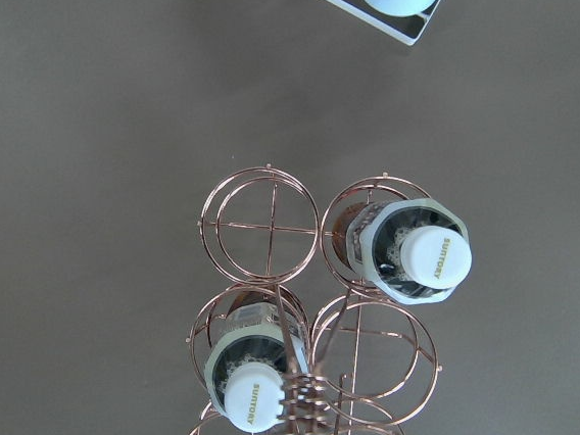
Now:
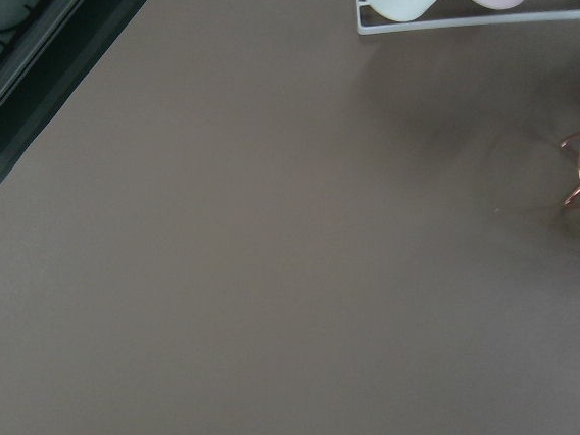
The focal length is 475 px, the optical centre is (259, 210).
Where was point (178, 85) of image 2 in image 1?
out of view
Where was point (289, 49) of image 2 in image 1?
out of view
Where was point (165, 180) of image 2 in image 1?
out of view
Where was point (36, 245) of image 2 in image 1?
out of view
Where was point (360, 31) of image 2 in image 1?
out of view
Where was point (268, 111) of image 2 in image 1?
out of view
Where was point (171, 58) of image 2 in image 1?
out of view
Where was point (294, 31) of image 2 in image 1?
out of view
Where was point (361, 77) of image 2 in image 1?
out of view
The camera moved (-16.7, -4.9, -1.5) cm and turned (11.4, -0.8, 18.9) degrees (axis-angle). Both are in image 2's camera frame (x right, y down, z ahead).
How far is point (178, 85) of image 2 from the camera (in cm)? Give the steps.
In image 1: out of view, so can't triangulate
Estimated depth ≈ 55.2 cm
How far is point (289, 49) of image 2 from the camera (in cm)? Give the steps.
In image 1: out of view, so can't triangulate
Estimated depth ≈ 54.7 cm
